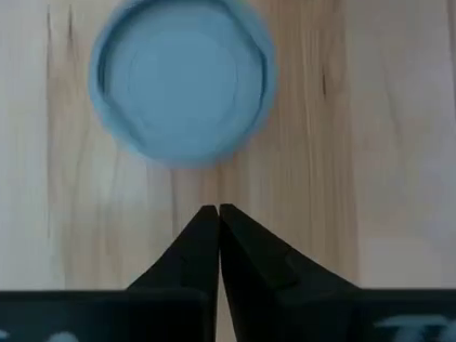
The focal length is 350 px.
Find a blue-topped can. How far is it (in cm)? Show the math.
Position in the image: (181, 73)
Edges: (88, 73), (275, 73)
Apparent span = 275 - 88 = 187 px
Physical span ≈ 6.5 cm
Distance = focal length · physical span / apparent span = 350 · 6.5 / 187 = 12.2 cm
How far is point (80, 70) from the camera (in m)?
0.155
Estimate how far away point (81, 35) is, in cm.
15.6
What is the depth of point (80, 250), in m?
0.150
